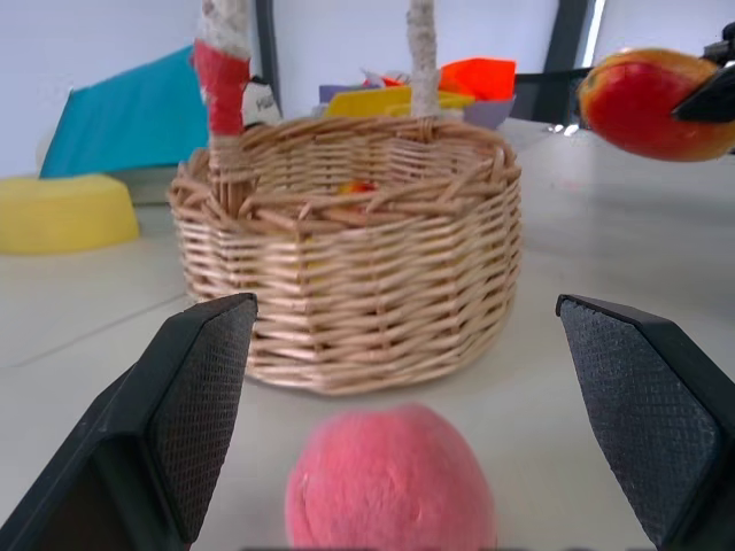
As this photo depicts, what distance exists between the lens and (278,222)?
7.31 inches

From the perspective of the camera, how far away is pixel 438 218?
194 millimetres

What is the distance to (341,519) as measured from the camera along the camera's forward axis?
0.13 meters

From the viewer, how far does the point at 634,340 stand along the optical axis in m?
0.07

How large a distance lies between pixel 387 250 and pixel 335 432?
3.17 inches

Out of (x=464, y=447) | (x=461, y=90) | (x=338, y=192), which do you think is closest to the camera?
(x=464, y=447)

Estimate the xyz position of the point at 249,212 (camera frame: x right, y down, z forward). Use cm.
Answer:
(-5.0, -2.8, 19.3)

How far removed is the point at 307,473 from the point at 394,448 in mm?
32

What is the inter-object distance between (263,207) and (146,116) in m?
0.32

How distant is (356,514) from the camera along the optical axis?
12.6 cm

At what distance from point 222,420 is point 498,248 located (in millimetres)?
175

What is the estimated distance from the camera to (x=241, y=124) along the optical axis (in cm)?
18.7

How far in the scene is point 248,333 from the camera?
0.10m

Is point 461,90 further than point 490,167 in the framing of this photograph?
Yes

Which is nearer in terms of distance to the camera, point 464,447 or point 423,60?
point 464,447

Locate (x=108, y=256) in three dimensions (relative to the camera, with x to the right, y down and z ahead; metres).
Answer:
(-0.219, -0.018, 0.379)

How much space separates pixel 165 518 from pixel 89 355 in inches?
9.50

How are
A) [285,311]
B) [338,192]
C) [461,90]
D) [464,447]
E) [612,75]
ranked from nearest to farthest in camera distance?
[464,447] → [285,311] → [612,75] → [338,192] → [461,90]

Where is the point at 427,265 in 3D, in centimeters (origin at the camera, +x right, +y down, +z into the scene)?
(2.7, -0.6, 20.5)

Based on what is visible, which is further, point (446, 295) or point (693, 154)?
point (693, 154)

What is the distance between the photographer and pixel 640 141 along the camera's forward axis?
280 millimetres

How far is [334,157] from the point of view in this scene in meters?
0.35

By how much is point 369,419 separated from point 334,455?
0.050ft
